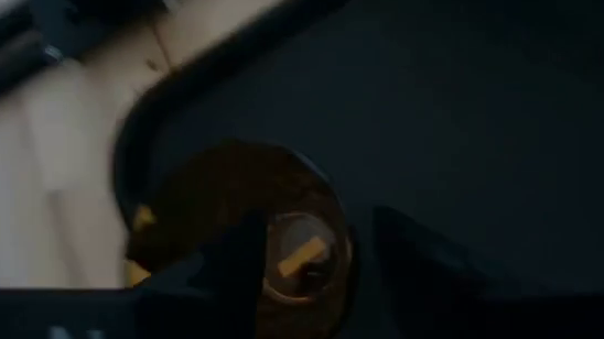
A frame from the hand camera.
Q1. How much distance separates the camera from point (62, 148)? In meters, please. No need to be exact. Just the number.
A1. 0.30

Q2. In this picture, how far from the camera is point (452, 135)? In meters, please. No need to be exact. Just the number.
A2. 0.23

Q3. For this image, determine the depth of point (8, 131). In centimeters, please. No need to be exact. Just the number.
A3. 31

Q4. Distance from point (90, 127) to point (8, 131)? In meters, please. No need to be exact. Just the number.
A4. 0.09

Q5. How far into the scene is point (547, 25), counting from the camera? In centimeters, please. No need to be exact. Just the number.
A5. 24

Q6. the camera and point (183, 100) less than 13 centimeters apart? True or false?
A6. false

